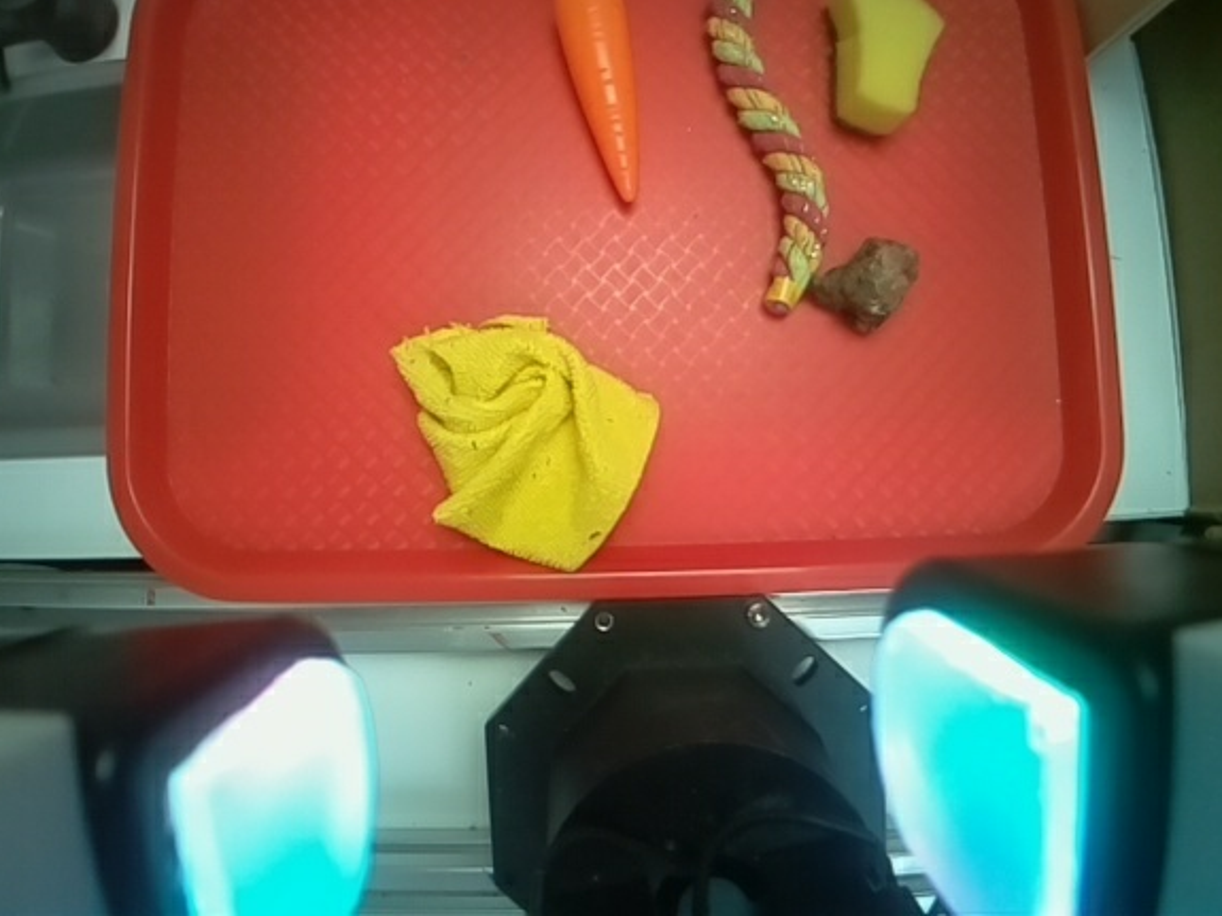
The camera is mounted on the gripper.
between the sponge and the yellow cloth @ (528, 438), the smaller one irl is the sponge.
If the sponge were picked up and set down at the yellow cloth @ (528, 438), it would have traveled across the image to the left.
To reach the horizontal middle of the picture, the small brown rock must slide left.
Given the location of the small brown rock @ (872, 279), the move that brings the carrot @ (598, 52) there in camera terms is 10.6 cm to the right, 9.4 cm down and 1.0 cm back.
the on-screen vertical direction for getting the carrot to the yellow cloth @ (528, 438) is down
Along the image's vertical axis, the yellow cloth @ (528, 438) is displaced from the sponge in this direction: down.
